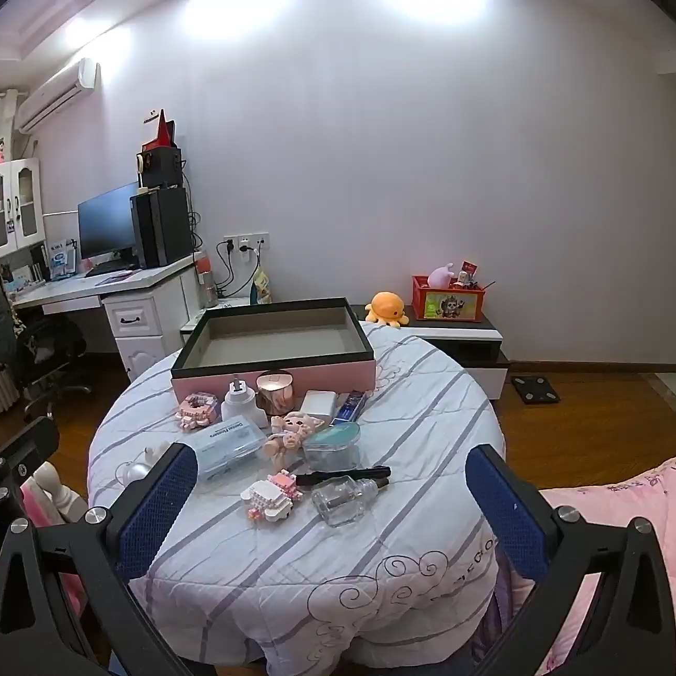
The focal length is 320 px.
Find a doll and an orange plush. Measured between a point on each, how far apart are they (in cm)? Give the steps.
Doll: pixel (291, 431), depth: about 33.3 cm
Orange plush: pixel (385, 307), depth: about 136.7 cm
Offset across the image: about 40.6 cm
Depth offset = 136.7 - 33.3 = 103.4 cm
Straight-line distance = sqrt(offset across the image^2 + depth offset^2) = sqrt(40.6^2 + 103.4^2) = 111.1 cm
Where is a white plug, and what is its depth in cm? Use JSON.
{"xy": [242, 403], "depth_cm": 37.0}
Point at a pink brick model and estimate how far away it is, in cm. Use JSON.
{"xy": [197, 408], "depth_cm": 38.6}
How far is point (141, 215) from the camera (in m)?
1.19
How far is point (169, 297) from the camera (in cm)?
130.5
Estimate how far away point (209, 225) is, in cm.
153.7
